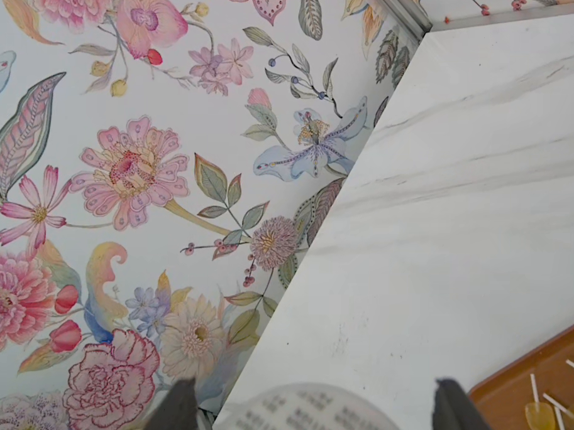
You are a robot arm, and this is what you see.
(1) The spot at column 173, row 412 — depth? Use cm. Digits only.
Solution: 8.8
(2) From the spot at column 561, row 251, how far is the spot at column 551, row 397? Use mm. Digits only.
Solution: 122
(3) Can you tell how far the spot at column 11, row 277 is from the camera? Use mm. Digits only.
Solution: 593
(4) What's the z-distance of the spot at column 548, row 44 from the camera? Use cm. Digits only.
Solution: 49.1
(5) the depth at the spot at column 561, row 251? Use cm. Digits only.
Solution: 38.5
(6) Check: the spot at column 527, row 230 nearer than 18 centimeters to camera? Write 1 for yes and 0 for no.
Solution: 0
